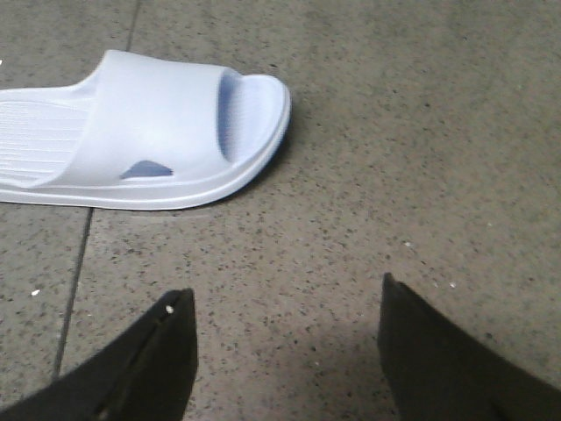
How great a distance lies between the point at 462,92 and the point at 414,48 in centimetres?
5.9

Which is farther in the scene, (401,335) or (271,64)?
(271,64)

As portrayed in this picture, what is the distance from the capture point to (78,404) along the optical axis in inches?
2.59

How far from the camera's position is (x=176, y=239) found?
273 millimetres

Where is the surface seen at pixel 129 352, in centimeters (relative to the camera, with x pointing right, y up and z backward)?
(-2.8, -2.9, -8.2)

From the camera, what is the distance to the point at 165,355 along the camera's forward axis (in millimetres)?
91

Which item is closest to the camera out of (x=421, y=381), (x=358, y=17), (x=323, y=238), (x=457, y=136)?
(x=421, y=381)

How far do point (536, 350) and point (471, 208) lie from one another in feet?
0.291

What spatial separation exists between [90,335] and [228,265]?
0.278ft

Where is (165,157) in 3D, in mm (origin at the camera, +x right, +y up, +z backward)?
(-68, 26, -263)

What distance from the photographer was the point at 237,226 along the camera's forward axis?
27.6 centimetres

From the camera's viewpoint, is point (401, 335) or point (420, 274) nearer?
point (401, 335)

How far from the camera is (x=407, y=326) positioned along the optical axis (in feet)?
0.308

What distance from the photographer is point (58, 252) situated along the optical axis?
27.1 centimetres

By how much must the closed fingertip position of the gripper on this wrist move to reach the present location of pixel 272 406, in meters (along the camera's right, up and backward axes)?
(-0.006, -0.072, -0.103)

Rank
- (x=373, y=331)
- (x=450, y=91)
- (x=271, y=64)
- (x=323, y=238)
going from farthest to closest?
(x=271, y=64) > (x=450, y=91) > (x=323, y=238) > (x=373, y=331)

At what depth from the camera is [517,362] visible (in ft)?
0.743

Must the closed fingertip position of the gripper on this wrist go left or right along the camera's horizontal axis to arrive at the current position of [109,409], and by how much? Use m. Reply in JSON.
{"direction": "left", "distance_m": 0.028}

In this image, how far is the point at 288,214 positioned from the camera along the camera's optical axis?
279 mm

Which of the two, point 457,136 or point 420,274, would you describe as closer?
point 420,274

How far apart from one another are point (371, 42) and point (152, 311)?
329mm

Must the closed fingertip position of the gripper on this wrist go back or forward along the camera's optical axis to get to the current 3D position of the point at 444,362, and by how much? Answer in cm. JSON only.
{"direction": "back", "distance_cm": 4.1}

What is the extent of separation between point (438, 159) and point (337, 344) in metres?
0.146

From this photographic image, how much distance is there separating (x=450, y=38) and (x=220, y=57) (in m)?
0.194

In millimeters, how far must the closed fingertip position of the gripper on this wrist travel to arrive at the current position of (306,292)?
136

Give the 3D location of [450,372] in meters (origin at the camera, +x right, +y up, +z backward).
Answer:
(0.029, -0.029, -0.073)

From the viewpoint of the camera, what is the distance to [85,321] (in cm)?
24.7
